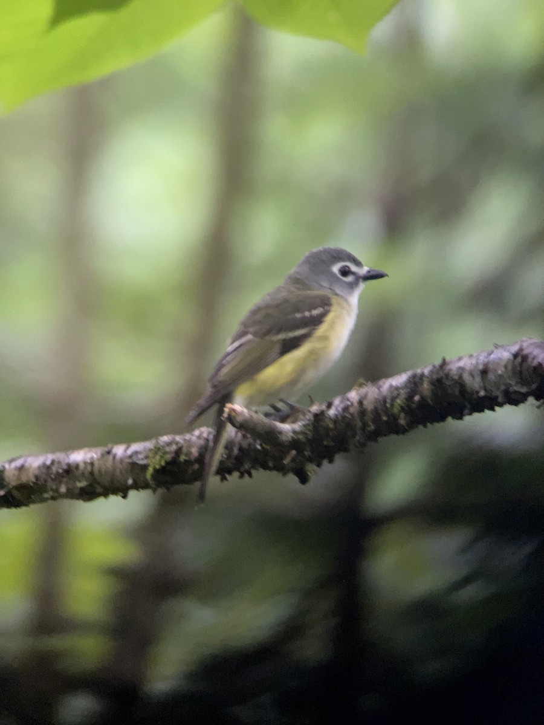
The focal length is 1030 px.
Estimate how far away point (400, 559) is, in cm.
39.9
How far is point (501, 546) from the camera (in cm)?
39.4
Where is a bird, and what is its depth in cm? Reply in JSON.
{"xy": [286, 340], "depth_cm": 44.7}
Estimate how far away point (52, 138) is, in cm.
39.1
